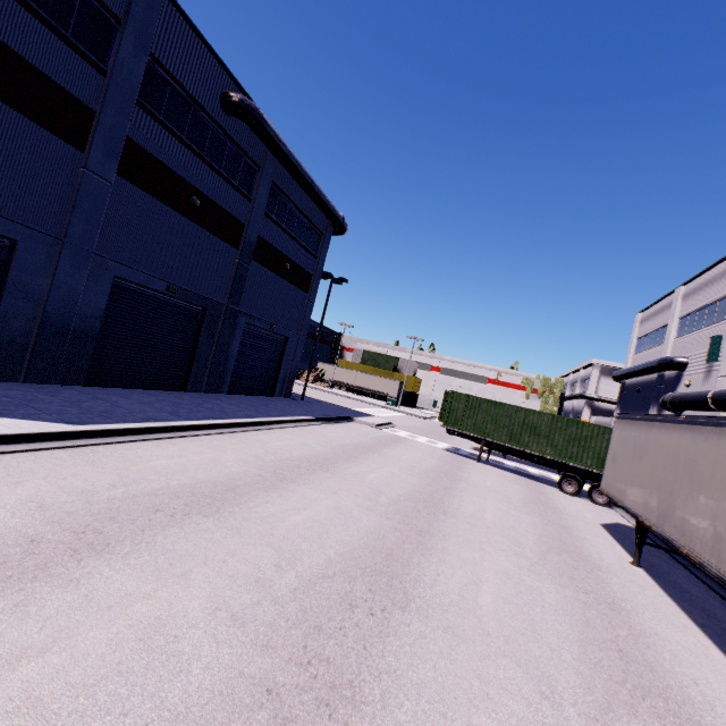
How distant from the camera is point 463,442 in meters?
28.7

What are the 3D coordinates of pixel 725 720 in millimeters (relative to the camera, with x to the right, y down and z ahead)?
(4587, 4529, 4594)

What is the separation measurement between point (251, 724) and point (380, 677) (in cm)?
145

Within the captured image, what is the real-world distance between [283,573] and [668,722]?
5.09m

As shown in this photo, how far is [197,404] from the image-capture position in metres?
15.7

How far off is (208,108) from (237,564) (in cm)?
1866

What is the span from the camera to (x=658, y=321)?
2959 centimetres

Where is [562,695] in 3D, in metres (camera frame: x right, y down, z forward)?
(2.37, 3.97, 4.33)

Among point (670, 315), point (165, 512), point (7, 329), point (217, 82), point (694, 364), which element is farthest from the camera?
point (670, 315)

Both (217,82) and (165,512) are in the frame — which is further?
(217,82)

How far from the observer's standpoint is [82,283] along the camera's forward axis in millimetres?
12836

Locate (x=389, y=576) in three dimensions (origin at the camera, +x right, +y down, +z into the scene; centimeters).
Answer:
(44, 356, 605)

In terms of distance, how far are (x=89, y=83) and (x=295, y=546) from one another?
15.7 metres

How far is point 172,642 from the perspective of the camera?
3734mm

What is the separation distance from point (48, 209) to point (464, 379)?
218 ft

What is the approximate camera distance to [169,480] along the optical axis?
7730mm

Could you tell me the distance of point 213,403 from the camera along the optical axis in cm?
1700

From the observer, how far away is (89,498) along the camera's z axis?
617cm

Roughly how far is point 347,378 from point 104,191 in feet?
164

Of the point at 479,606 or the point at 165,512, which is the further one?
the point at 165,512

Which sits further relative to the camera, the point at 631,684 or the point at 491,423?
the point at 491,423

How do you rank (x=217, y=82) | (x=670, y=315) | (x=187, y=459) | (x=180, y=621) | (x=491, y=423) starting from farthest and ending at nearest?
(x=670, y=315) > (x=491, y=423) > (x=217, y=82) > (x=187, y=459) > (x=180, y=621)

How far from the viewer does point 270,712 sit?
10.7ft
